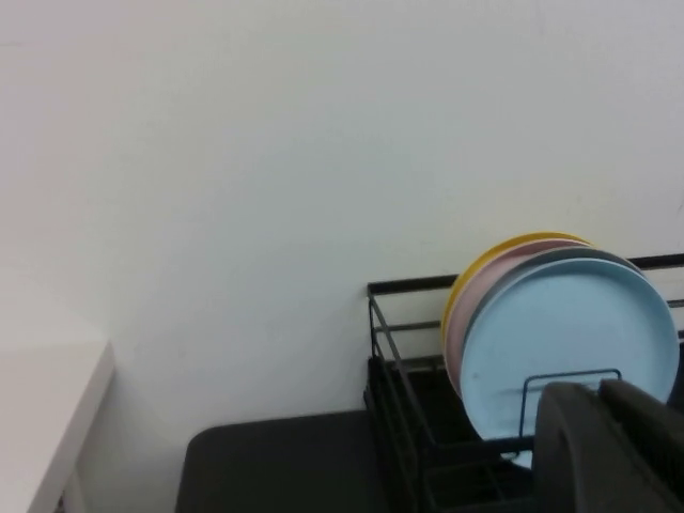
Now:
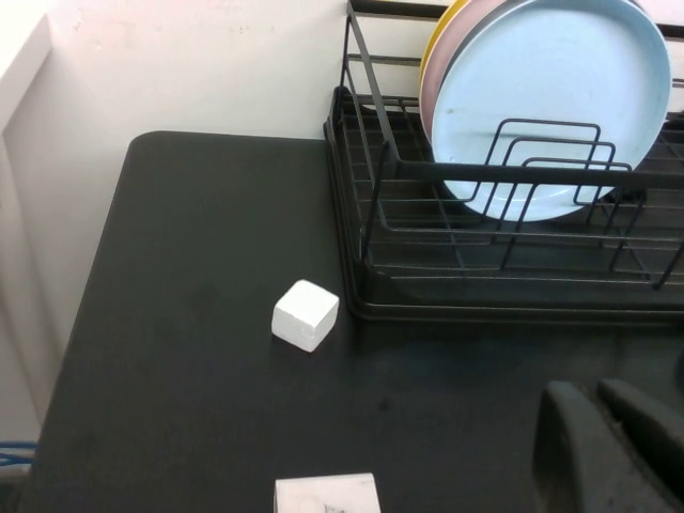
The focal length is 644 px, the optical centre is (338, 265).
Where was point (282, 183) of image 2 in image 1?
[331, 462]
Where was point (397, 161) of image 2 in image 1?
[433, 447]
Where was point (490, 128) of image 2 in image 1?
[517, 386]
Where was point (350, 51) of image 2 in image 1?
[376, 327]
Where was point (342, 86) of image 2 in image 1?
[374, 356]
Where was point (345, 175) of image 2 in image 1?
[390, 447]
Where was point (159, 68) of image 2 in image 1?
[209, 370]
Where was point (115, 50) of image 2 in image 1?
[171, 361]
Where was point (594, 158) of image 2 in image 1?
hidden
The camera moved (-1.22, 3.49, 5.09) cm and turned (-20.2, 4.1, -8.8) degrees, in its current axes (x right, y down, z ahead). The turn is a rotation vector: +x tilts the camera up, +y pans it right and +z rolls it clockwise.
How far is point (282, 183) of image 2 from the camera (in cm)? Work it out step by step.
Match in image 1: (331, 462)
Lens distortion: small
Corrected for the turn = (331, 462) rotated by (20.2, -4.1, 8.8) degrees = (274, 223)
Disparity in y = 223 − 183 = 40 px
Pixels from centre = 223 − 265 = -42 px
Depth = (focal length × move down − pixels from centre × move ahead) ÷ disparity = (644 × 3.49 − (-42) × 5.09) ÷ 40 = (2247.56 − (-213.78)) ÷ 40 = 2461.34 ÷ 40 = 61.5 cm
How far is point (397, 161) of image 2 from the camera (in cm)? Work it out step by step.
Match in image 1: (433, 447)
Lens distortion: small
Corrected for the turn = (433, 447) rotated by (20.2, -4.1, 8.8) degrees = (373, 224)
Disparity in y = 224 − 161 = 63 px
Pixels from centre = 224 − 265 = -41 px
Depth = (focal length × move down − pixels from centre × move ahead) ÷ disparity = (644 × 3.49 − (-41) × 5.09) ÷ 63 = (2247.56 − (-208.69)) ÷ 63 = 2456.25 ÷ 63 = 39.0 cm
